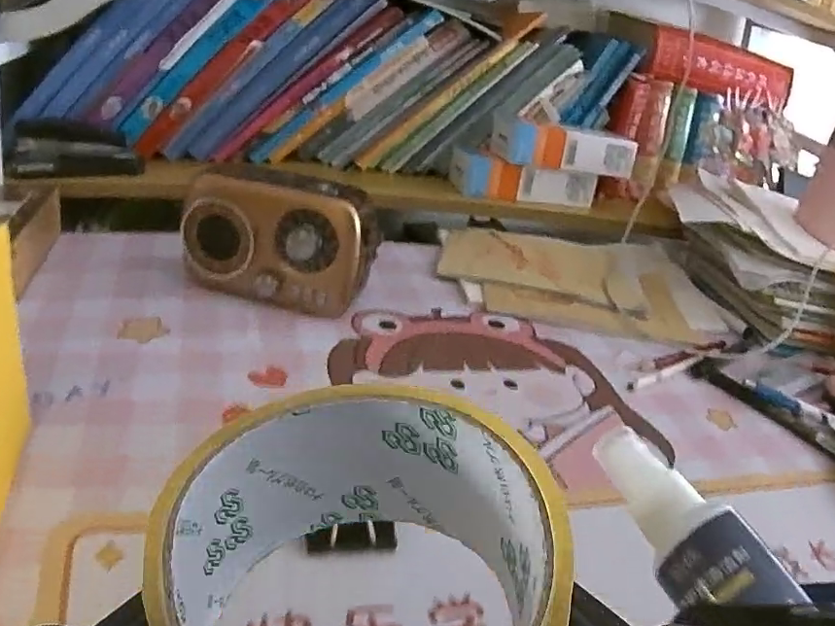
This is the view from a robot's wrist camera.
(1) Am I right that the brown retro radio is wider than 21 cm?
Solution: no
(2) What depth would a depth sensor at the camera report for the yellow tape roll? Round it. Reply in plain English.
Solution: 15 cm.
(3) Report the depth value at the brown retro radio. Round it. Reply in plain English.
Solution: The camera is 48 cm from the brown retro radio.
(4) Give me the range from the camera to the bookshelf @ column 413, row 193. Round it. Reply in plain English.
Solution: 66 cm or so.
